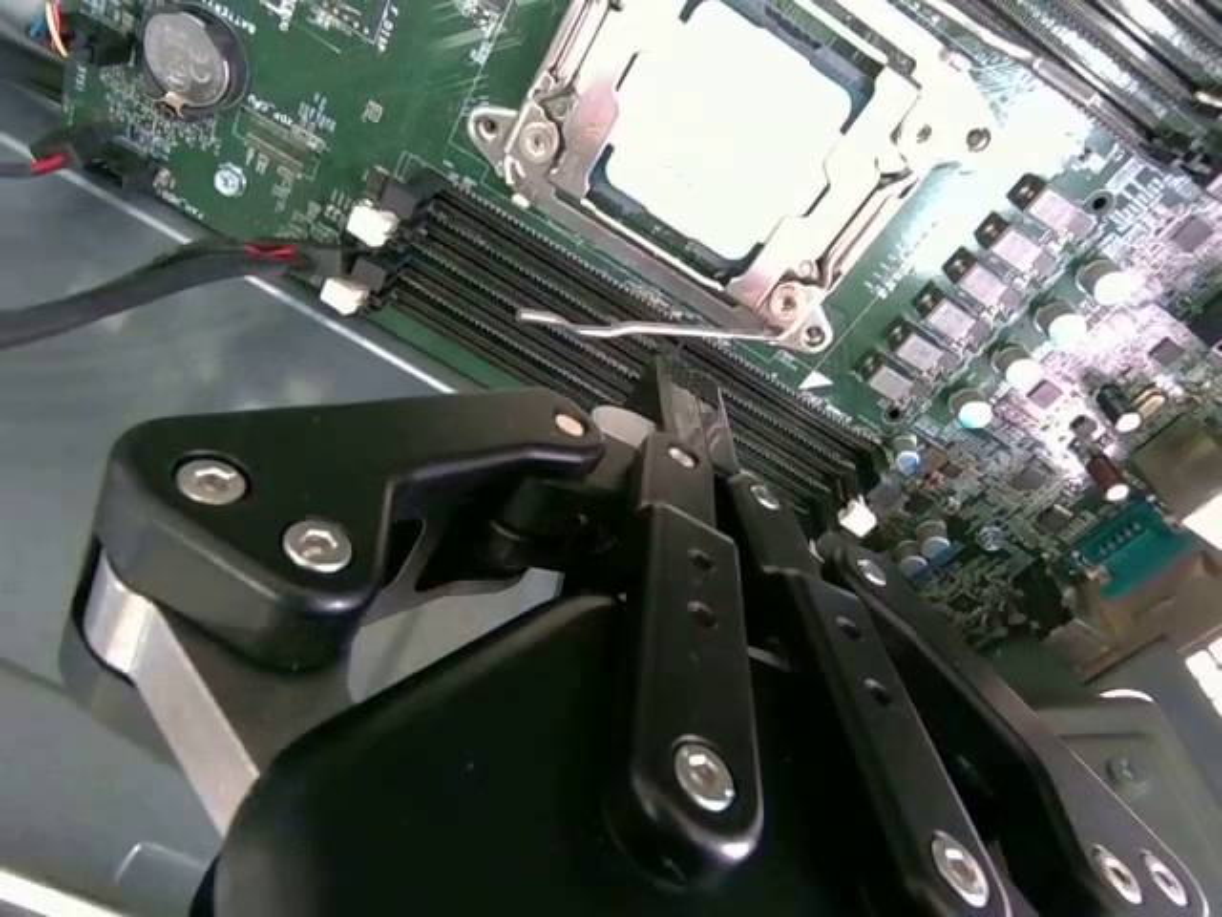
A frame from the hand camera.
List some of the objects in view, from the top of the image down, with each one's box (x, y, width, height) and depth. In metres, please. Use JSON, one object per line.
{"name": "green motherboard", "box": [65, 0, 1157, 640], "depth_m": 0.182}
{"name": "black cable", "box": [0, 241, 315, 109], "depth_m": 0.150}

